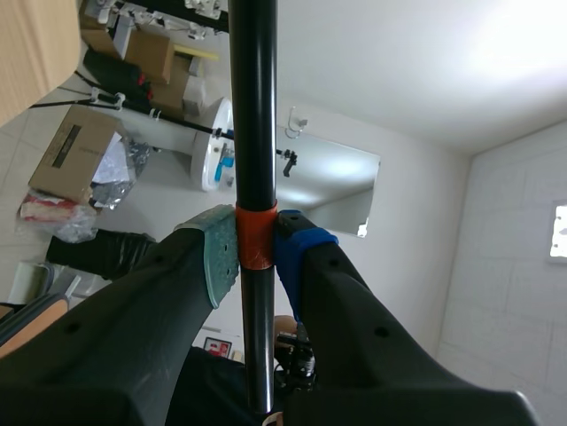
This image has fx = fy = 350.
[INFO] nearest to cam (pixel x=226, y=24|pixel x=182, y=110): pixel x=226, y=24
[INFO] estimated depth of pixel x=448, y=59: 1.62 m
[INFO] pixel x=361, y=116 z-depth: 2.42 m
[INFO] distance from camera to pixel x=420, y=198: 2.52 m
[INFO] pixel x=459, y=288 distance from lens: 2.39 m
